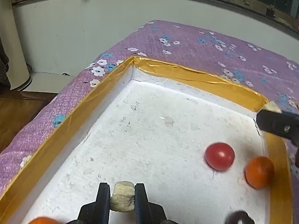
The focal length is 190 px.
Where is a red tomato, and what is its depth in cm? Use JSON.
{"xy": [219, 156], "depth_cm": 16.6}
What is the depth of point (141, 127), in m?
0.22
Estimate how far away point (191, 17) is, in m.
0.98
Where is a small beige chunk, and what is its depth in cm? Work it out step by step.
Pixel: (123, 204)
Edges: (121, 212), (123, 180)
Size in pixels = sqrt((123 - 121)^2 + (212 - 180)^2) = 32 px
Real size: about 2.1 cm
Depth = focal length * real size / size in pixels = 190 * 2.1 / 32 = 12.5 cm
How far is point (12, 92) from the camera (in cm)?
76.5
